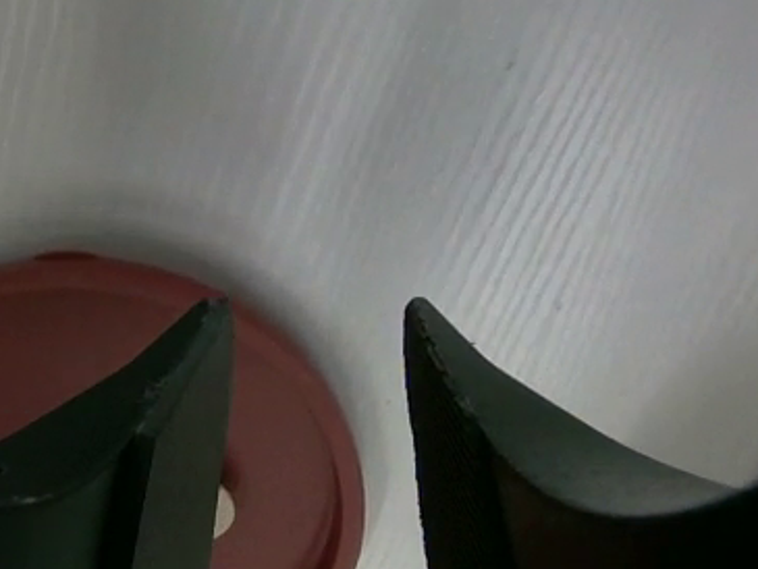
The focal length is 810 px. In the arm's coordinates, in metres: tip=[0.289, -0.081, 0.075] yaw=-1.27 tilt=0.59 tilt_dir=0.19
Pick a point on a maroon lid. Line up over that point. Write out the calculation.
Maroon lid: pixel (19, 337)
Going straight down, the gripper lands at: (295, 227)
Offset right in the picture ≈ -0.072 m
Offset up in the picture ≈ -0.027 m
Picture right, in the arm's axes = (cos(yaw), sin(yaw)) = (cos(-1.27), sin(-1.27)) = (0.296, -0.955)
Picture up, in the arm's axes = (-sin(yaw), cos(yaw)) = (0.955, 0.296)
Move = offset right × picture right + offset up × picture up = -0.072 × (0.296, -0.955) + (-0.027) × (0.955, 0.296) = (-0.047, 0.061) m
New position = tip + move = (0.289, -0.081) + (-0.047, 0.061) = (0.242, -0.020) m
Distance to move = √((-0.047)² + 0.061²) = 0.077 m
Already lined up (within 0.02 m)? 0.077 ≥ 0.02, so no
